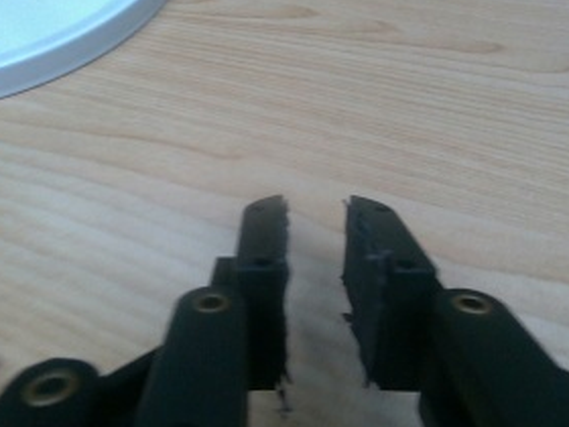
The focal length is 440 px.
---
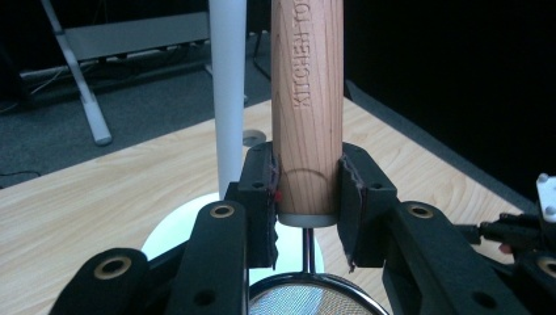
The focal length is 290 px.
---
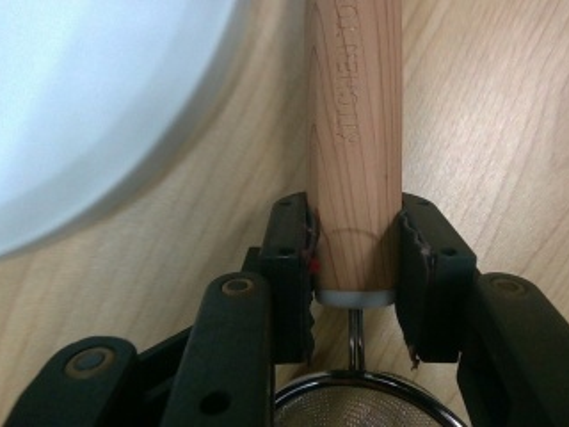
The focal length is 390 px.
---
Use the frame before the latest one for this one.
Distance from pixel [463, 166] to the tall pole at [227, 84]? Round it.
Roughly 1.49 m
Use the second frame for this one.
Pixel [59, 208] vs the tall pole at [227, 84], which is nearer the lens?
The tall pole at [227, 84]
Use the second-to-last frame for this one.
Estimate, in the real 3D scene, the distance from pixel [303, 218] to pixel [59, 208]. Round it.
Roughly 0.40 m
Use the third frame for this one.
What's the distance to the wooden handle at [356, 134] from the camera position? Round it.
Roughly 0.08 m
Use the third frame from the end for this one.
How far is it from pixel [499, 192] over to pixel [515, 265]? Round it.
Roughly 0.03 m
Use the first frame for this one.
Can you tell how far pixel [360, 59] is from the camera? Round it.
Roughly 0.19 m
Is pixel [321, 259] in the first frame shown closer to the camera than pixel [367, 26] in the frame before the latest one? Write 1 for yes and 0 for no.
1
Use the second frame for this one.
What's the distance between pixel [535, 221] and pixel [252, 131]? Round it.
Roughly 0.39 m
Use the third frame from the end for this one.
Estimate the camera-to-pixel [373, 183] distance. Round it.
Roughly 0.15 m
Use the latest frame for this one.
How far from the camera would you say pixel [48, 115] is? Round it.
Roughly 0.11 m
